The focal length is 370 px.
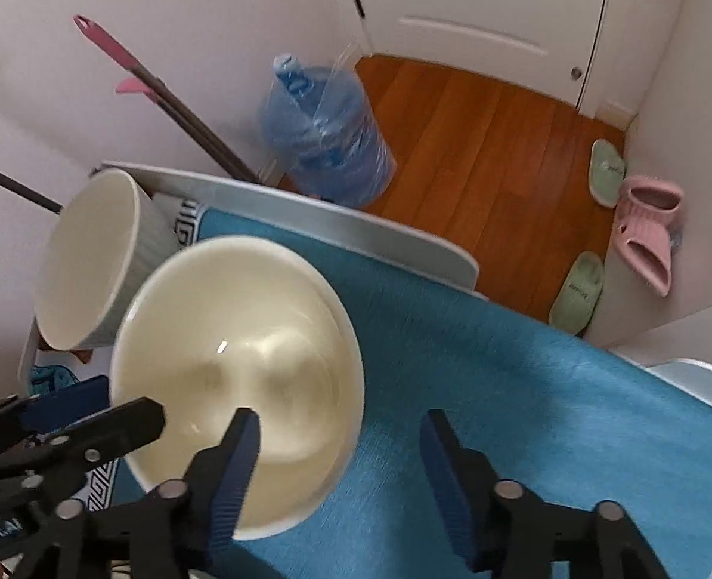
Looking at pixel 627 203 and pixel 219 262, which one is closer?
pixel 219 262

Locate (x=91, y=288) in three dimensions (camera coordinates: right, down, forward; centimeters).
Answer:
(-17.3, -0.5, 19.5)

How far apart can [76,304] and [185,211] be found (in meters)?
0.10

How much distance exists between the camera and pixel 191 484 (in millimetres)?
70

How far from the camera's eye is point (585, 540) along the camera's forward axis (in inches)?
2.16

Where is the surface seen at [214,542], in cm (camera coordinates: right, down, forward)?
(-2.9, 5.2, 5.9)

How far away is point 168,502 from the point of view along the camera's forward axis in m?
0.06

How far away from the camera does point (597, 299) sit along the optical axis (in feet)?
2.50

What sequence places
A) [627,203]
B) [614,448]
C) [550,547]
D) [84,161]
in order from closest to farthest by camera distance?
1. [550,547]
2. [614,448]
3. [627,203]
4. [84,161]

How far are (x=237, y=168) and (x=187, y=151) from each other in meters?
0.31

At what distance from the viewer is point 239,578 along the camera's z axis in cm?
15.2

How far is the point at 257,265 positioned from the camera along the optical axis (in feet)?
0.46

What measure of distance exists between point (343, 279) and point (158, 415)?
0.10 m

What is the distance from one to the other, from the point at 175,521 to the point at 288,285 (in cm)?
9.7

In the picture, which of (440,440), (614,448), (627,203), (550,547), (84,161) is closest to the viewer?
(550,547)

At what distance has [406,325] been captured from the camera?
162 millimetres

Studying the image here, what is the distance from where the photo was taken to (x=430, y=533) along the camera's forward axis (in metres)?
0.14

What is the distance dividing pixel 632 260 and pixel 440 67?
1011 millimetres

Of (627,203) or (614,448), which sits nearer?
(614,448)

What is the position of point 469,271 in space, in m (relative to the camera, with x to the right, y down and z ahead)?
(0.048, -0.008, 0.151)

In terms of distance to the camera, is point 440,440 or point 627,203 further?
point 627,203

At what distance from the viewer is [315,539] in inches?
5.83

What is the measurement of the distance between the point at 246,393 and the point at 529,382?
0.428ft
